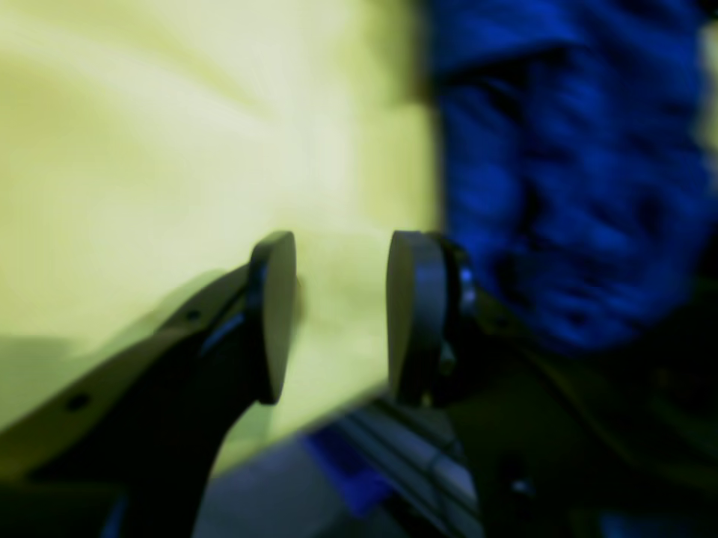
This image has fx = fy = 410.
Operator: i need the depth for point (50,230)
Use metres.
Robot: 0.121
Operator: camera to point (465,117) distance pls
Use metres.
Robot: 0.183
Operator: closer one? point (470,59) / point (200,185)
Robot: point (200,185)
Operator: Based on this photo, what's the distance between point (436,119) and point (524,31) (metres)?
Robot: 0.049
